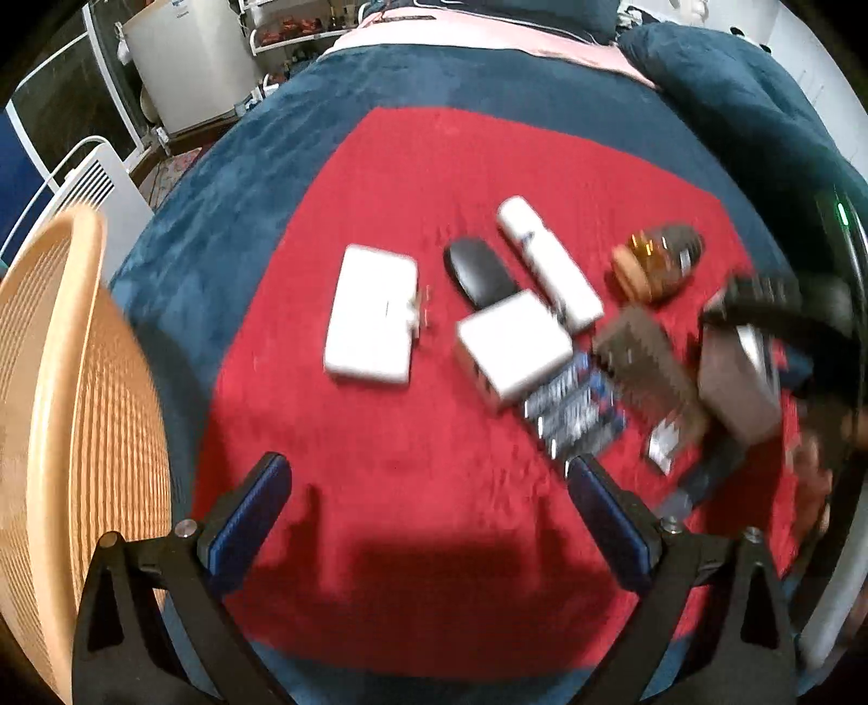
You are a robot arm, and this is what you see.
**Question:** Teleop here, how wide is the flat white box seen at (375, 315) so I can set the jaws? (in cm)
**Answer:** Around 4.5 centimetres

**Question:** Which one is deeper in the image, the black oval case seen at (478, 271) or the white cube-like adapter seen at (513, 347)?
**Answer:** The black oval case

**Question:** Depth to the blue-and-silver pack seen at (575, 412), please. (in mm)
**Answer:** Around 154 millimetres

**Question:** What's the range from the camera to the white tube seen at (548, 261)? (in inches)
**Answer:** Around 7.2 inches

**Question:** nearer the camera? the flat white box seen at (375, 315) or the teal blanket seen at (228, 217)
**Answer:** The flat white box

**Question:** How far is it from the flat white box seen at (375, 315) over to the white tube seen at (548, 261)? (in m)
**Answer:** Around 0.105 metres

